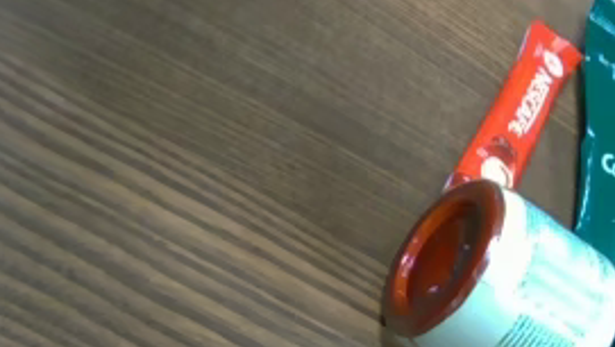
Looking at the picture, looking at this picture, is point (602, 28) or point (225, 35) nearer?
point (225, 35)

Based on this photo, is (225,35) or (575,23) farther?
(575,23)

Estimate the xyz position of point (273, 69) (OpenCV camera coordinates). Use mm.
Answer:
(-12, -40, 293)

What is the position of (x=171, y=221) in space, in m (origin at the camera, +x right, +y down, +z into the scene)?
(-0.045, 0.016, 0.251)

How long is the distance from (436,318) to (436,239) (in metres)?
0.036

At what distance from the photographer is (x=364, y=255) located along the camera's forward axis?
0.924ft

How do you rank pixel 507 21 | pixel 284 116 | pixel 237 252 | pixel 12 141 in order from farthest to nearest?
pixel 507 21
pixel 284 116
pixel 237 252
pixel 12 141

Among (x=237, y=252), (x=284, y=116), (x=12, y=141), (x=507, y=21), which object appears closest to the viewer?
(x=12, y=141)

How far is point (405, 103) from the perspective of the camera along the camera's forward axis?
320 mm

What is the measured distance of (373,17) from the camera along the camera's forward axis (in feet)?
1.081

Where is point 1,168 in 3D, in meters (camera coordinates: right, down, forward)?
(-0.092, -0.001, 0.231)

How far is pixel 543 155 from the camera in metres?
0.352

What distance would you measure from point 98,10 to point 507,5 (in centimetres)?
21.1

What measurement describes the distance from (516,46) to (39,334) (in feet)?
0.868

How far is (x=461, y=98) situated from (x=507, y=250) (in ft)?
0.407

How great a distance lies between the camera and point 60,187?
9.35 inches

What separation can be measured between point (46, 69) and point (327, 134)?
0.105m

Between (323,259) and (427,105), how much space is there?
0.095 meters

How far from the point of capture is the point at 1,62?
9.59 inches

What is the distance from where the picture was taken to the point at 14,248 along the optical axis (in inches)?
8.84

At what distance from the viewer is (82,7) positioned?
26.4 cm

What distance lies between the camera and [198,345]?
239mm

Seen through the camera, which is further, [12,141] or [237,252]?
[237,252]
